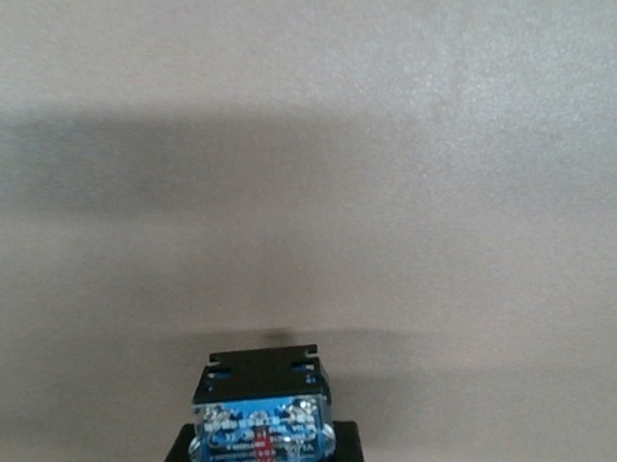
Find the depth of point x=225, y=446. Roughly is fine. 13 cm
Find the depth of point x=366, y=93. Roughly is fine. 16 cm
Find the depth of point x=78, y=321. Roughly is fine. 17 cm
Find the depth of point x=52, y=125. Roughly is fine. 16 cm
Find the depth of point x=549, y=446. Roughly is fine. 18 cm
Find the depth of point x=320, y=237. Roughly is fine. 17 cm
